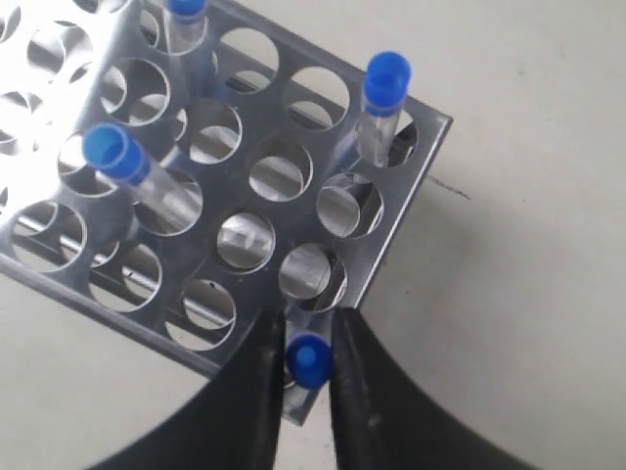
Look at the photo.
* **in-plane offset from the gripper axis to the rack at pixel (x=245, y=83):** 0.021 meters to the left; 0.056 meters up.
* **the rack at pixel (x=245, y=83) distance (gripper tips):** 0.090 meters.
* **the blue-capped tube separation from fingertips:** 0.011 meters.
